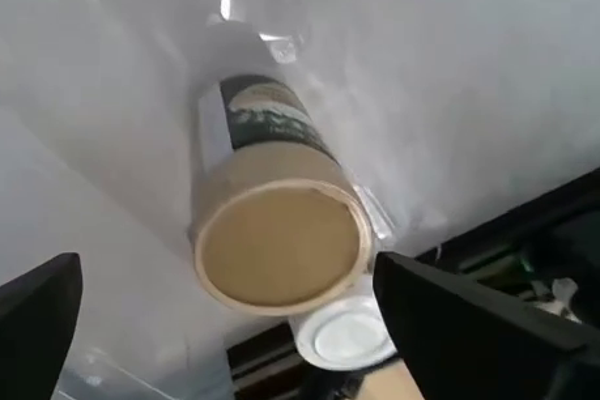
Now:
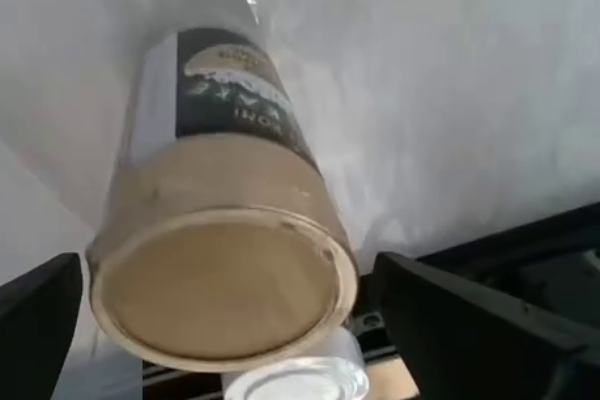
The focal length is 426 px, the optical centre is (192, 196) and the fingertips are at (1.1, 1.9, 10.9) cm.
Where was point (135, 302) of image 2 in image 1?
[222, 259]
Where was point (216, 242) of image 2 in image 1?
[271, 205]
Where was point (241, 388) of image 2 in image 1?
[308, 334]
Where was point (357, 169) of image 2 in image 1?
[385, 166]
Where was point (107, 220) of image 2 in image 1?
[194, 212]
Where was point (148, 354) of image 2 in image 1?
[235, 304]
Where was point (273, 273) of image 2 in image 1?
[312, 226]
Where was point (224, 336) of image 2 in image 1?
[285, 282]
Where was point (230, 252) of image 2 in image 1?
[281, 210]
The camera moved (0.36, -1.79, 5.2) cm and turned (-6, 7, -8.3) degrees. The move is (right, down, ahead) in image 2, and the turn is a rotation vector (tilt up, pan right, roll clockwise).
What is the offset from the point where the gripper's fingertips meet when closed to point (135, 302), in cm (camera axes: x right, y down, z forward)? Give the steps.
Same point in image 1: (222, 259)
Lens distortion: small
Without the rotation = (222, 259) rotated by (6, -7, 8.3) degrees = (164, 214)
Disparity in y = 214 - 302 = -88 px
Pixels from centre = 214 - 196 = 18 px
Depth = (focal length · move down - pixels from centre · move ahead) / disparity = (426 · (-1.79) - 18 · 5.2) / (-88) = (-762.54 - 93.6) / (-88) = -856.14 / (-88) = 9.7 cm
Right of the camera = (x - centre x) · depth / focal length = (135 - 192) · 9.7 / 426 = -1.3 cm
Down from the camera = (y - centre y) · depth / focal length = (302 - 196) · 9.7 / 426 = 2.4 cm
From the fingertips = (right, down, depth) - fingertips = (-1.3, 2.4, 9.7) - (1.1, 1.9, 10.9) = (-2.4, 0.5, -1.2) cm
Between the fingers? maybe
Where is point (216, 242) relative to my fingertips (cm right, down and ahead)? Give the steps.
Same point in image 1: (271, 205)
Lens distortion: small
Without the rotation = (271, 205) rotated by (6, -7, 8.3) degrees = (219, 168)
Disparity in y = 168 - 242 = -74 px
Pixels from centre = 168 - 196 = -28 px
Depth = (focal length · move down - pixels from centre · move ahead) / disparity = (426 · (-1.79) - (-28) · 5.2) / (-74) = (-762.54 - (-145.6)) / (-74) = -616.94 / (-74) = 8.3 cm
Right of the camera = (x - centre x) · depth / focal length = (216 - 192) · 8.3 / 426 = 0.5 cm
Down from the camera = (y - centre y) · depth / focal length = (242 - 196) · 8.3 / 426 = 0.9 cm
From the fingertips = (right, down, depth) - fingertips = (0.5, 0.9, 8.3) - (1.1, 1.9, 10.9) = (-0.6, -1.0, -2.6) cm
Between the fingers? maybe
